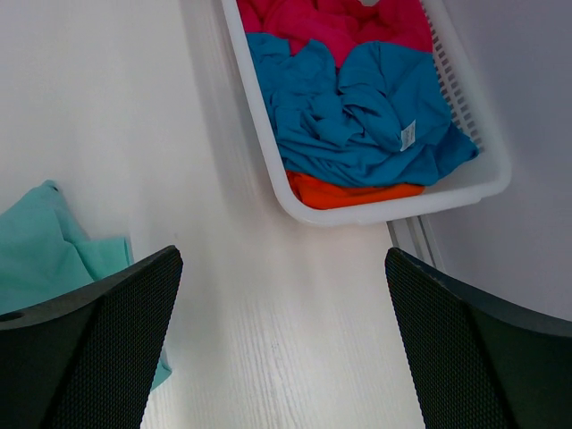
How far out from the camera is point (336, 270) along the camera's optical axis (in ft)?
1.237

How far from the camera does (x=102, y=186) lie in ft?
1.105

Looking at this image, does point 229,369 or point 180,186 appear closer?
point 229,369

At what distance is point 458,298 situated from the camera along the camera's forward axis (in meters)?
0.090

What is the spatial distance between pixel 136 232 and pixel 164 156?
3.33 inches

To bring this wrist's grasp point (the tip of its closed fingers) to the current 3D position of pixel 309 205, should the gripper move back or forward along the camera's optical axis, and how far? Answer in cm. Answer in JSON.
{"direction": "forward", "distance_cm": 16.3}

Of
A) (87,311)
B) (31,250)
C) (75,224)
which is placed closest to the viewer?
(87,311)

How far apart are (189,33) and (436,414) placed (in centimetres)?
45.0

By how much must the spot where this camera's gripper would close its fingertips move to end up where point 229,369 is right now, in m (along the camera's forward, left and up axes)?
(0.170, 0.050, -0.124)

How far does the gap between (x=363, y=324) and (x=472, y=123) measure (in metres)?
0.253

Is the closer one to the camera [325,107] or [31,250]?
[31,250]

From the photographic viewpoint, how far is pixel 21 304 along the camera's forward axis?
0.274 m

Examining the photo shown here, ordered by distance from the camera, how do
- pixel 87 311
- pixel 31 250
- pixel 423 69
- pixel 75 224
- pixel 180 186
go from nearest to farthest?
pixel 87 311
pixel 31 250
pixel 75 224
pixel 180 186
pixel 423 69

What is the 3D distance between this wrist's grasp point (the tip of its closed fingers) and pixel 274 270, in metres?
0.213

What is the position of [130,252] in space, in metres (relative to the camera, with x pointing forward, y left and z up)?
(0.325, 0.147, -0.036)

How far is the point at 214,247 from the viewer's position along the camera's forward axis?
13.74 inches

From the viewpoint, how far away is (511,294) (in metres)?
0.399

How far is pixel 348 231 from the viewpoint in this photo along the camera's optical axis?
0.394 m

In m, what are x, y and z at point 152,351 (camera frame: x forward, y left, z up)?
(0.119, 0.046, -0.047)

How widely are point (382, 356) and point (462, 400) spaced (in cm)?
30.1

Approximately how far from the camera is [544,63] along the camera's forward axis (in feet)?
1.081

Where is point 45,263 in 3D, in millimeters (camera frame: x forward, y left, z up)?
(287, 201, -41)

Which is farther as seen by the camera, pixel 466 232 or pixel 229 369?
pixel 466 232

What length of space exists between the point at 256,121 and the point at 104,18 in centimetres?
25.8

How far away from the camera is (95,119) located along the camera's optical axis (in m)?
0.355

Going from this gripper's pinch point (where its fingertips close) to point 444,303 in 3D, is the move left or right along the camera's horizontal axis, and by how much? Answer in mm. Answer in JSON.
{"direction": "right", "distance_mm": 46}

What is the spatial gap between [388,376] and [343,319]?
7.4 centimetres
